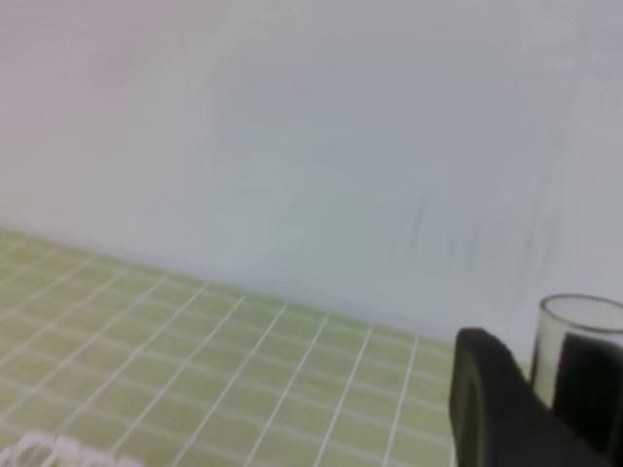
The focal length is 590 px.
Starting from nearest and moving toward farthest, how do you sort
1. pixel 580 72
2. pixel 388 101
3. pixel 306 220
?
pixel 580 72, pixel 388 101, pixel 306 220

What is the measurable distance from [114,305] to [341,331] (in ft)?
0.782

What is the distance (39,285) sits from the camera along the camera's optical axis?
652mm

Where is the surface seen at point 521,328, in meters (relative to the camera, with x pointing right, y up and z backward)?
(0.211, -0.074, -0.569)

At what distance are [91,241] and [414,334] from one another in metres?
0.386

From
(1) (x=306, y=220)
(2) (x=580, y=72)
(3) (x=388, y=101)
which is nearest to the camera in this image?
(2) (x=580, y=72)

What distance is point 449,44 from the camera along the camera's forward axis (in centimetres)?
48.2

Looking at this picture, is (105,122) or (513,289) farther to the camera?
(105,122)

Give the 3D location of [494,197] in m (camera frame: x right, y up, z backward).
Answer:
(0.170, 0.047, -0.522)

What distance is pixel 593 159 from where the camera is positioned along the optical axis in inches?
19.04

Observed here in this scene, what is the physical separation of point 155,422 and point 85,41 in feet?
1.243

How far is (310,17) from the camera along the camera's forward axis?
0.509m

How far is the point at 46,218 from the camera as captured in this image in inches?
27.94

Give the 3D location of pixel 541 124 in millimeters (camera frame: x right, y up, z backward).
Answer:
(196, 103, -485)

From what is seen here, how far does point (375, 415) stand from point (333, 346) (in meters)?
0.105

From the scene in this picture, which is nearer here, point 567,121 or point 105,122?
point 567,121

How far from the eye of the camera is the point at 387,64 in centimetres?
50.5

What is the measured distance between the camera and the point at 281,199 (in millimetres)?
594

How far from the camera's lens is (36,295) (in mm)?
633

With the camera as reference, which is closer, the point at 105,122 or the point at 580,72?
the point at 580,72

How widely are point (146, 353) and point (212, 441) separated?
0.131 metres

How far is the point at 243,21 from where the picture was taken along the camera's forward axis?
53.1 centimetres

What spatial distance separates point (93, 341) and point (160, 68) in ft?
0.885
